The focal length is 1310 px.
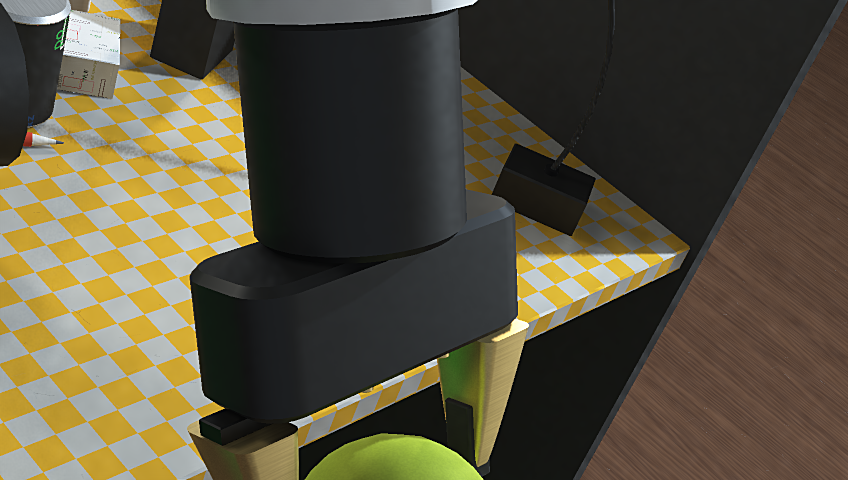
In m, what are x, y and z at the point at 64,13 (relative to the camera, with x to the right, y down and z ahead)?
(-0.294, -0.185, 1.068)

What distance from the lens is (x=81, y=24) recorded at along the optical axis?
1.199m

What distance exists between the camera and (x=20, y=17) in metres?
1.042

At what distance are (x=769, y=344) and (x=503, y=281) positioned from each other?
2.468 metres

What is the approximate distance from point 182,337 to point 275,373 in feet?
2.006

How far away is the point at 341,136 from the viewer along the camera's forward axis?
1.221ft

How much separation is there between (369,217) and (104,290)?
2.124 ft

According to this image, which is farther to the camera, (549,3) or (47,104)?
(549,3)

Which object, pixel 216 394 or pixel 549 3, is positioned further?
pixel 549 3

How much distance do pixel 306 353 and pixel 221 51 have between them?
0.941 m

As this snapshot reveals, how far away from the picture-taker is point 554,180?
123.7cm

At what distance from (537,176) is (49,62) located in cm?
45.2

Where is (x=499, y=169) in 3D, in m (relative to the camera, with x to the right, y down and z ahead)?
(0.075, -0.070, 1.303)

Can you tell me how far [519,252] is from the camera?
3.932 feet

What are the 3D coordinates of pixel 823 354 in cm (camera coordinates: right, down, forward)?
(86.3, 24.7, 282.6)

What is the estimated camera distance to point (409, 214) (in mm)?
384

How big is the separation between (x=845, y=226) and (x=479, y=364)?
305.3 centimetres

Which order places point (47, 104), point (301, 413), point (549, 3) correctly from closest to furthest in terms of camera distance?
point (301, 413) → point (47, 104) → point (549, 3)

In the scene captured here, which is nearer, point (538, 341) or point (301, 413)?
point (301, 413)

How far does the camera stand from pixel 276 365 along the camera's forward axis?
0.376 metres

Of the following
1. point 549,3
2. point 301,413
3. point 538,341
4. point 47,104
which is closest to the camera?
point 301,413

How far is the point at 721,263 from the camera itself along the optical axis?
2.991 m

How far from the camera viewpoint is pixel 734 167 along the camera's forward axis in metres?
1.244
